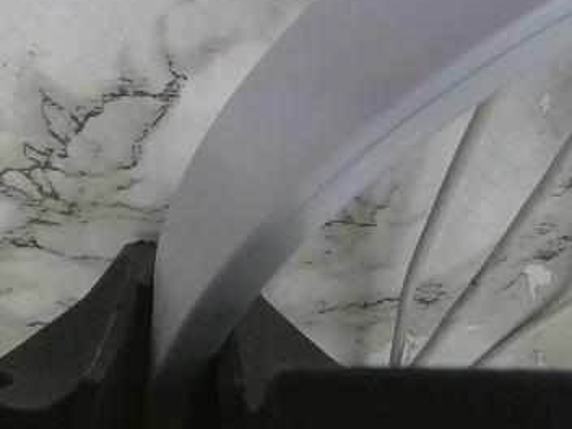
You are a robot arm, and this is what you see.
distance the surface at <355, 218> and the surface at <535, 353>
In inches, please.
Roughly 2.5 inches.
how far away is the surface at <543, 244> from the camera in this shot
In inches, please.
Roughly 6.4 inches.
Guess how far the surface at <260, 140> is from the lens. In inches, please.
Roughly 3.2 inches.
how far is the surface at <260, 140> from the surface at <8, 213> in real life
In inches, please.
Roughly 3.4 inches.
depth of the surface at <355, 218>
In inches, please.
Roughly 6.0 inches.
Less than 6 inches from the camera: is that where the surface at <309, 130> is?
Yes.
